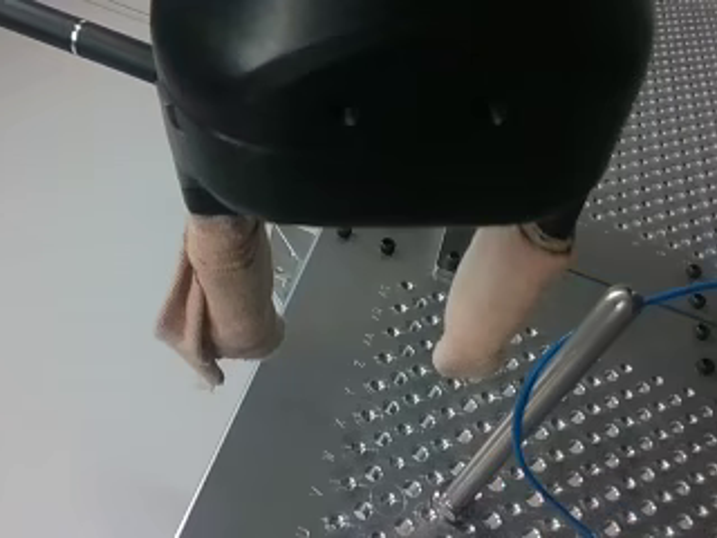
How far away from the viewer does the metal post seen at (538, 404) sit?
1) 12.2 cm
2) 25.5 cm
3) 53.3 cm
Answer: 2
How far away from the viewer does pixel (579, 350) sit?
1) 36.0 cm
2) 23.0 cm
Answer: 2
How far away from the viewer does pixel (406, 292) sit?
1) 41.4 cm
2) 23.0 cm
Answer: 1
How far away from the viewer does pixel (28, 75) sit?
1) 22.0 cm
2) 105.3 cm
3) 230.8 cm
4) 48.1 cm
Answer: 4
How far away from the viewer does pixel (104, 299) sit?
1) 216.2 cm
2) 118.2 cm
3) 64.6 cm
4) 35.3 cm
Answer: 4
